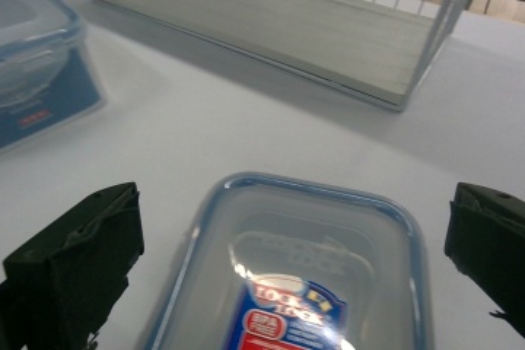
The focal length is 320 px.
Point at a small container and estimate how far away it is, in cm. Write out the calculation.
Position in the image: (324, 235)
Edge pixels: (183, 261), (422, 261)
Apparent span = 422 − 183 = 239 px
Real span ≈ 13.2 cm
Depth = focal length × real span / apparent span = 320 × 13.2 / 239 = 17.7 cm
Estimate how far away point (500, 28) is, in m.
0.338
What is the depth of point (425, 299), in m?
0.161
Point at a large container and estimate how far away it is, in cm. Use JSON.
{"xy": [360, 45], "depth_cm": 29.5}
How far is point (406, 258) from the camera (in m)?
0.175
